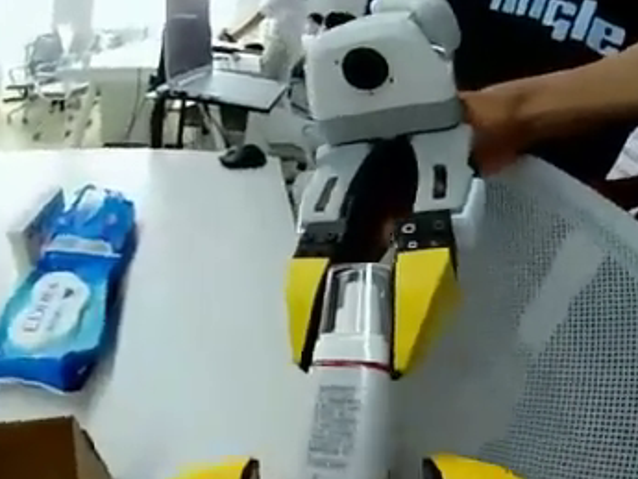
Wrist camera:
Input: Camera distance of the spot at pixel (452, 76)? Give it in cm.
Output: Somewhere near 17.5cm.
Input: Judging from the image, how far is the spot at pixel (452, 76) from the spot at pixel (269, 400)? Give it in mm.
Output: Just about 286mm.
